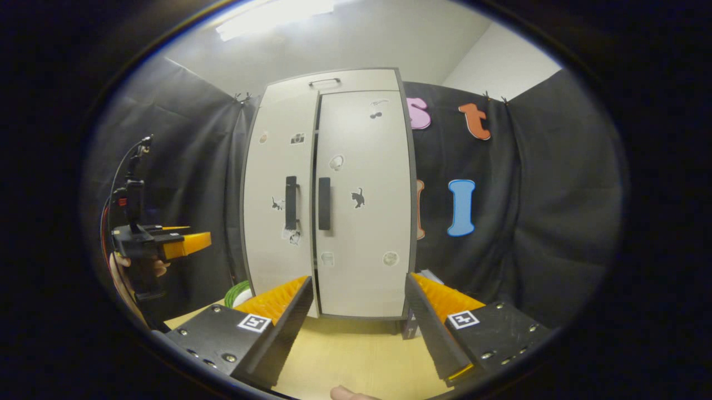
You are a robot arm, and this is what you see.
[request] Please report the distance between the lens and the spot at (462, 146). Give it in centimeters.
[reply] 79.0 cm
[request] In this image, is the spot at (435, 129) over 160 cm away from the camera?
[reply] nope
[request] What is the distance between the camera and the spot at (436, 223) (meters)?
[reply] 0.819 m
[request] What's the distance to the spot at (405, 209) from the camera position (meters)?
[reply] 0.449 m
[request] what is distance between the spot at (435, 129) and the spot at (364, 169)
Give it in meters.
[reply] 0.633 m
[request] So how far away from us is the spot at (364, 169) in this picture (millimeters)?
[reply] 459 mm
